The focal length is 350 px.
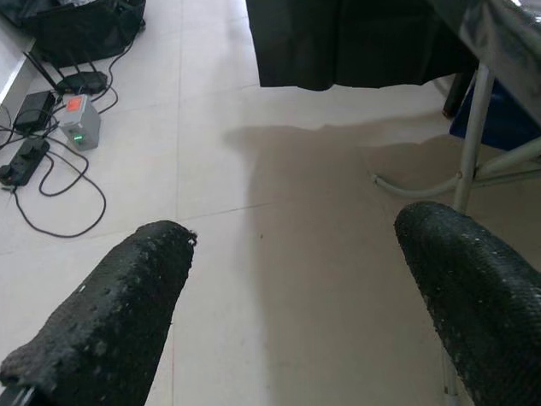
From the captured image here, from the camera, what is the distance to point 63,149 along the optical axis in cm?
119.5

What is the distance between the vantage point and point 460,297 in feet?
0.238

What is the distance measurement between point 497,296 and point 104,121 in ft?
4.513

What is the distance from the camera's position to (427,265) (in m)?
0.085

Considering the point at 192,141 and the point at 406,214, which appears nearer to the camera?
the point at 406,214

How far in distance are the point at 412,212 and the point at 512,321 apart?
40 mm

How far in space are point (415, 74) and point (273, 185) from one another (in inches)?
18.12

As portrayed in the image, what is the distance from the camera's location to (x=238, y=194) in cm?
97.8

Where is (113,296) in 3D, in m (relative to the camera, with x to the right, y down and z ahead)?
(-0.029, 0.017, 0.063)

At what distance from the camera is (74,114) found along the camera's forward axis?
112.4cm

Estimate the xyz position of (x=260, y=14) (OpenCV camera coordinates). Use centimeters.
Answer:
(-2.5, -43.4, 80.8)

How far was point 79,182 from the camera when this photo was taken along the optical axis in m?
1.088

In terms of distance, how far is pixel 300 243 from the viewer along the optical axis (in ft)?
2.914

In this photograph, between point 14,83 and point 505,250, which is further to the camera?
point 14,83

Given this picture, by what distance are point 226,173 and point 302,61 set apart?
375 millimetres

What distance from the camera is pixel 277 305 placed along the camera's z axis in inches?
31.87

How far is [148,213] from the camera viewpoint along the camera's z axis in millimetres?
979

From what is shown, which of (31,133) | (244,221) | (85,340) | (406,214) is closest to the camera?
(85,340)

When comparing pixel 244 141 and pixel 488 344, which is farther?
pixel 244 141

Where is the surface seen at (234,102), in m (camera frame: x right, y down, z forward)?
(-0.128, -0.346, 1.216)

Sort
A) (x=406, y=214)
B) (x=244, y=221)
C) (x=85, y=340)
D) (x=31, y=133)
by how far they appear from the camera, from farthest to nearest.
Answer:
(x=31, y=133)
(x=244, y=221)
(x=406, y=214)
(x=85, y=340)

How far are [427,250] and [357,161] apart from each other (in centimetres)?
96.4

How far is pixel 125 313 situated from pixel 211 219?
0.888 m
